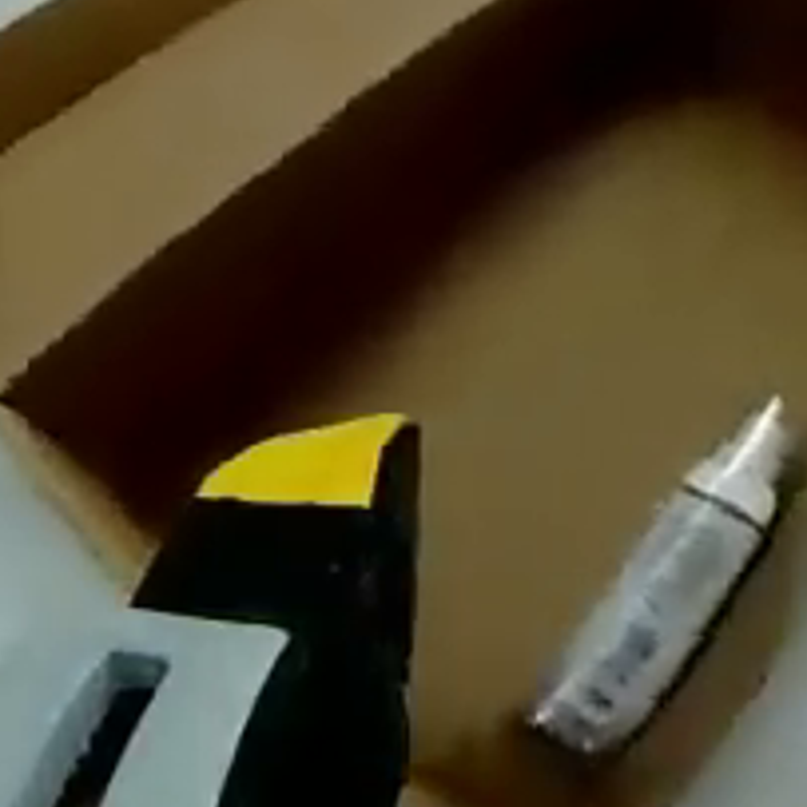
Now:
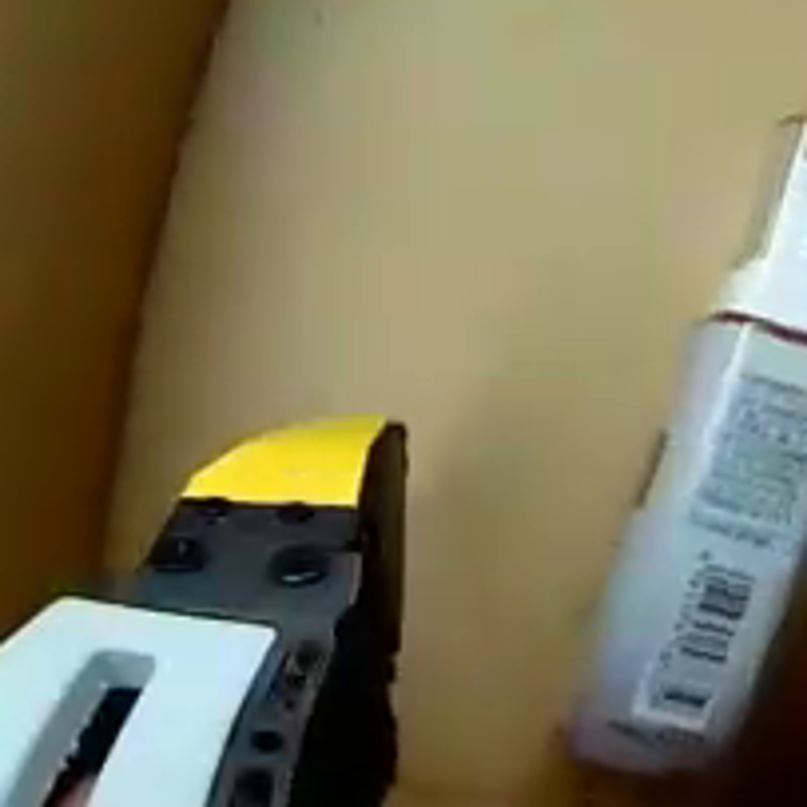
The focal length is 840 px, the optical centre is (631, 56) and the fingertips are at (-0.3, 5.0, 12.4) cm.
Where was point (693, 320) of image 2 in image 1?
[671, 488]
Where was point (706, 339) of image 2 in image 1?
[673, 501]
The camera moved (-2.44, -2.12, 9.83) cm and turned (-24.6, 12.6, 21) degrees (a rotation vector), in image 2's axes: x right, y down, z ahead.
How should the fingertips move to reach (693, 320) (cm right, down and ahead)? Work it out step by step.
Match in image 1: (671, 488)
Lens distortion: too large to triangulate
Depth by eye ≈ 16.1 cm
Right of the camera = (x - centre x) * depth / focal length = (693 - 631) * 16.1 / 840 = 1.2 cm
Down from the camera = (y - centre y) * depth / focal length = (320 - 56) * 16.1 / 840 = 5.1 cm
From the fingertips = (right, down, depth) - fingertips = (1.2, 5.1, 16.1) - (-0.3, 5.0, 12.4) = (1.5, 0.1, 3.7) cm
Between the fingers? no
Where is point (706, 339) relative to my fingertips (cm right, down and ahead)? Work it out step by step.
Match in image 1: (673, 501)
Lens distortion: too large to triangulate
Depth by eye ≈ 12.6 cm
Right of the camera ≈ 1.2 cm
Down from the camera ≈ 4.4 cm
From the fingertips = (right, down, depth) - fingertips = (1.2, 4.4, 12.6) - (-0.3, 5.0, 12.4) = (1.5, -0.6, 0.2) cm
Between the fingers? yes
